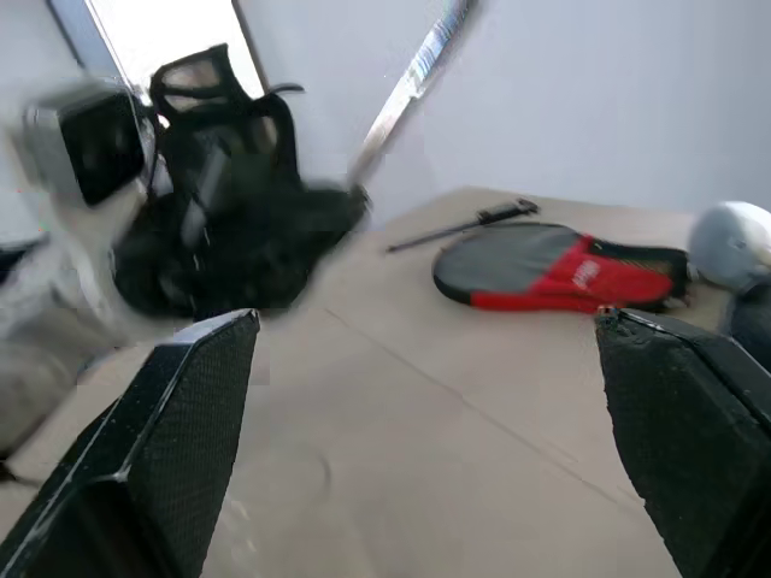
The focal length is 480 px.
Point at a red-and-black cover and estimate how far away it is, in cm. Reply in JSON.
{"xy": [521, 265], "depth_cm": 51.9}
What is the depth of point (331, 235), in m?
0.18
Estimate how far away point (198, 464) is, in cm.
7.0
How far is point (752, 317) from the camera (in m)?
0.35
